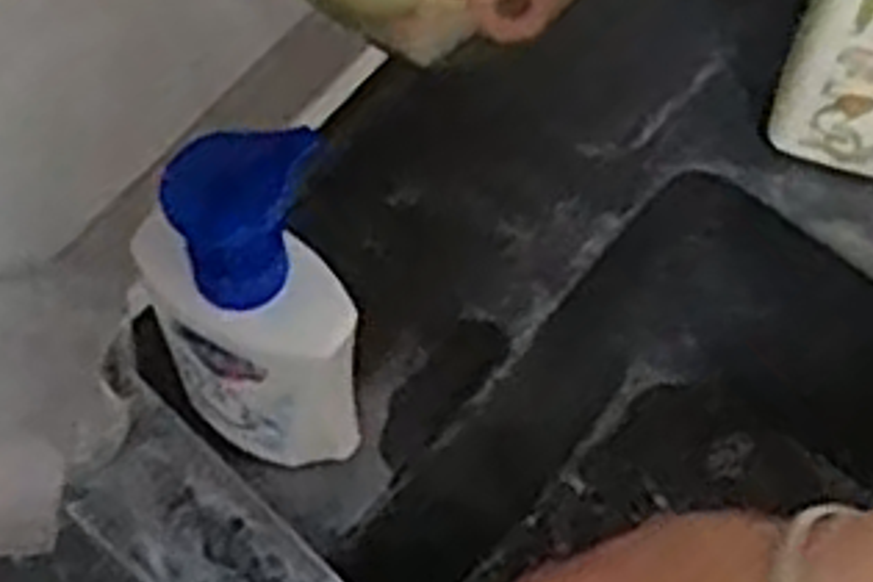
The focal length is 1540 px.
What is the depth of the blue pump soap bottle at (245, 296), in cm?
49.0
